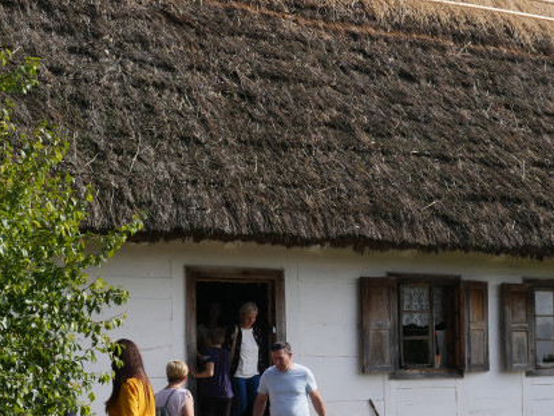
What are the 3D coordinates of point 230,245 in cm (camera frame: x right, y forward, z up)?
(-44, 1069, -36)

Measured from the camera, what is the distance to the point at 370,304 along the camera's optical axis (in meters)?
11.4

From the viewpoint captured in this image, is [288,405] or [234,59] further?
[234,59]

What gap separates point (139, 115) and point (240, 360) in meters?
2.65

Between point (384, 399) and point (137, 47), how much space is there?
14.5 feet

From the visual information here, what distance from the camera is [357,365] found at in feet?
37.2

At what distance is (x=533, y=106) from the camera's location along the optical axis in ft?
45.4

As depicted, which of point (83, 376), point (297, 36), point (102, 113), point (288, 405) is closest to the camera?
point (83, 376)

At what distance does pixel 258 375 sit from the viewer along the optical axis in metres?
11.5

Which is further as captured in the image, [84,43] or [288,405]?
[84,43]

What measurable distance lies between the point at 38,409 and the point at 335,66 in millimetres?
8417

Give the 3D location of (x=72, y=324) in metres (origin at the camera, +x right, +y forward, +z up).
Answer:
(-0.92, 5.07, -0.53)

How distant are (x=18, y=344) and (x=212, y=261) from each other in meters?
5.88

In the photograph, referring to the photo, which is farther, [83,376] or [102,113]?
[102,113]

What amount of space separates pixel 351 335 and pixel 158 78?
3232mm

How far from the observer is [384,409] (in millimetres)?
11416

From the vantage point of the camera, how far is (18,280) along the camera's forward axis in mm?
4811

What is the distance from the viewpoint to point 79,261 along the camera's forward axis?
5.15 m

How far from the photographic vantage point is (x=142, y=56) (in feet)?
37.7

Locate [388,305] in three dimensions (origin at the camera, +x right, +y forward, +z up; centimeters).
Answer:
(118, 1156, -103)

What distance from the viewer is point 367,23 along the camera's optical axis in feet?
45.5

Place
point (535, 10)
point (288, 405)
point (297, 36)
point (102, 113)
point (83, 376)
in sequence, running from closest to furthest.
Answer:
1. point (83, 376)
2. point (288, 405)
3. point (102, 113)
4. point (297, 36)
5. point (535, 10)

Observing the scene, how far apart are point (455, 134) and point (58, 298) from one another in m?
8.31
